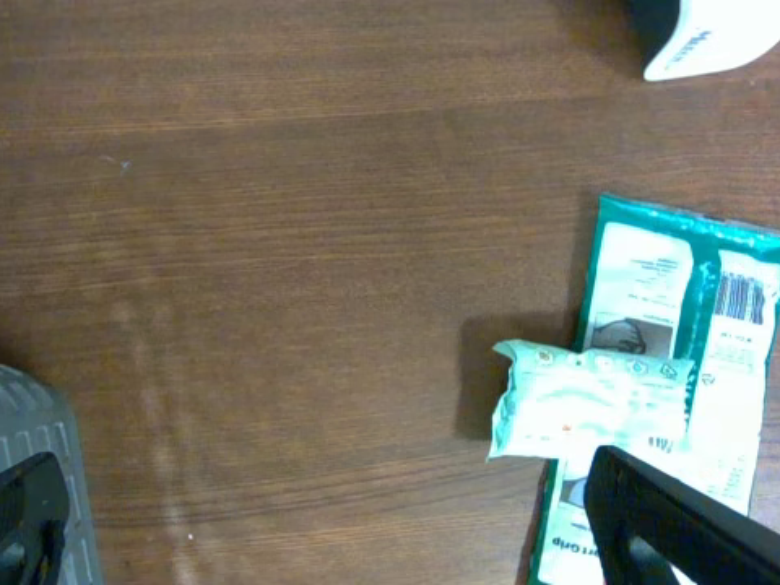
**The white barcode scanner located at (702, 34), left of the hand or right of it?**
Right

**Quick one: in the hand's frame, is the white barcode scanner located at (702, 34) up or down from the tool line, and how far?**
Up: 74 mm

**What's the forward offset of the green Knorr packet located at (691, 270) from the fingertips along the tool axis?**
257 mm

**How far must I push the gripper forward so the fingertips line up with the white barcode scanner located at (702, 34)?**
307 mm

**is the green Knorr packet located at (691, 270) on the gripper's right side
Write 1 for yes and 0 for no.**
1

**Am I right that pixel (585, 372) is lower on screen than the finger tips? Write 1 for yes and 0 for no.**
0

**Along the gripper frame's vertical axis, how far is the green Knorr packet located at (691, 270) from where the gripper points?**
Down: 70 mm

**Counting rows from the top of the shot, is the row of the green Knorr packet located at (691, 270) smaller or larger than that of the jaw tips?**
Smaller

